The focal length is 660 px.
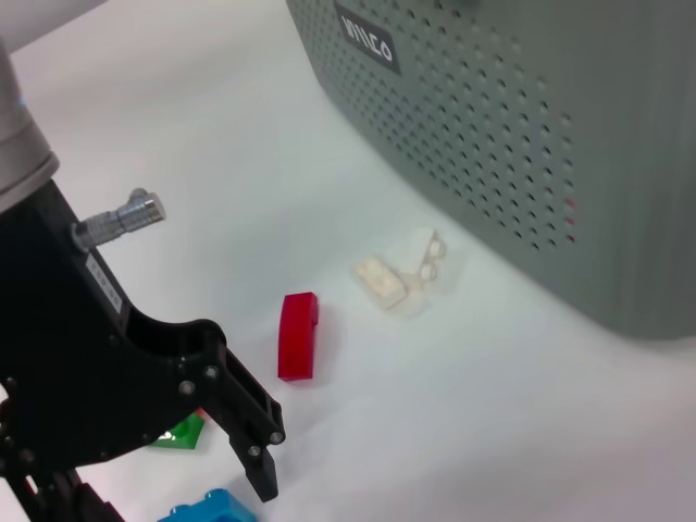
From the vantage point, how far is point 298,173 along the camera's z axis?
1.392 feet

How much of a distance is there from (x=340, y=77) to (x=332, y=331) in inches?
5.87

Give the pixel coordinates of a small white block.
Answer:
(381,278)

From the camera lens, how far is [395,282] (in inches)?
13.23

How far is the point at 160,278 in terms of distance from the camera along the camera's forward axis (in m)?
0.400

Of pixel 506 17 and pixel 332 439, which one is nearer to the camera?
pixel 506 17

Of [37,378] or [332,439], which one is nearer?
[37,378]

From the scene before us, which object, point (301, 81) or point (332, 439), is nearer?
point (332, 439)

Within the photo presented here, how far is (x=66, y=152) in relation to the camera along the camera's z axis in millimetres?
521

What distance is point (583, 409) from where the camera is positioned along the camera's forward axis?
277 millimetres

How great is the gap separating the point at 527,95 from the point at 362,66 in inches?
5.10

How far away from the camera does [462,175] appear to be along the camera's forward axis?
30.0 centimetres

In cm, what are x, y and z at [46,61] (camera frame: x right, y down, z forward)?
(-29.4, -19.4, 63.5)

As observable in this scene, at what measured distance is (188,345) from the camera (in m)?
0.233

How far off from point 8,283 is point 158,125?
343mm

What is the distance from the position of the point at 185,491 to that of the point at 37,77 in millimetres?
471

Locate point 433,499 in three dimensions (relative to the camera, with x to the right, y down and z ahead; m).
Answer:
(0.032, 0.096, 0.272)

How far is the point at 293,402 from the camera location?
31.9cm
